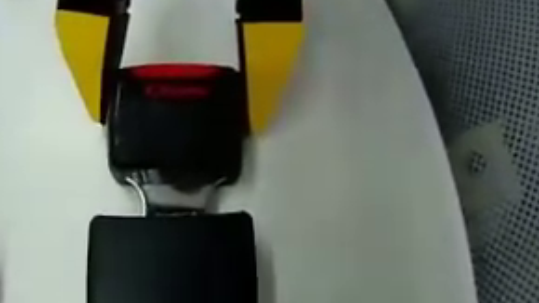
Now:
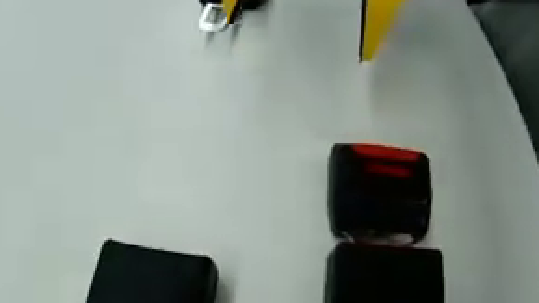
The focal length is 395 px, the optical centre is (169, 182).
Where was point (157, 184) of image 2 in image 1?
out of view
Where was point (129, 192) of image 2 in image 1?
out of view
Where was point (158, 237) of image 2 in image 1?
out of view
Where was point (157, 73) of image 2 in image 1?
out of view
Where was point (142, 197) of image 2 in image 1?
out of view
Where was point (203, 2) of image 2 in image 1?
out of view
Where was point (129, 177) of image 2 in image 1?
out of view
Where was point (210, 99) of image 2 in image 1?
out of view
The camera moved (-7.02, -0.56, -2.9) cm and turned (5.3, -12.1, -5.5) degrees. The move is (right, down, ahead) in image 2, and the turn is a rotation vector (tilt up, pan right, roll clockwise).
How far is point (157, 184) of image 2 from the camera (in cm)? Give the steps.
In image 1: out of view, so can't triangulate
Depth by eye: about 21.8 cm
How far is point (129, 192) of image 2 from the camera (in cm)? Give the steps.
In image 1: out of view, so can't triangulate
Depth by eye: about 21.9 cm
